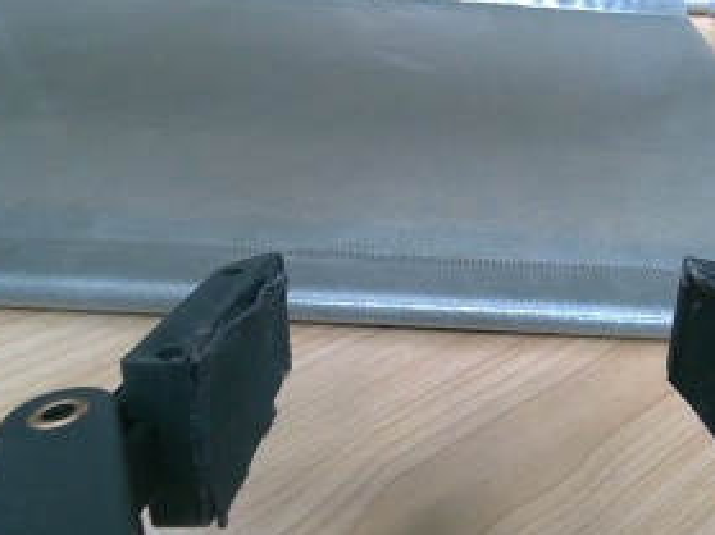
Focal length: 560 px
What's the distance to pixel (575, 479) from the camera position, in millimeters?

From the lens, pixel (575, 479) is about 133 mm away.

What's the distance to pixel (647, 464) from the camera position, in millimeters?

From the lens, pixel (647, 464) is about 135 mm away.

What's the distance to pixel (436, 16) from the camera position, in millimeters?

From the lens, pixel (436, 16) is about 323 mm away.

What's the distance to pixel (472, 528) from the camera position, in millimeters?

From the lens, pixel (472, 528) is about 127 mm away.

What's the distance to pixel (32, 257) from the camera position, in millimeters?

From the lens, pixel (32, 257) is about 193 mm away.

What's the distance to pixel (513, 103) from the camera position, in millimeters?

From the lens, pixel (513, 103) is about 255 mm away.

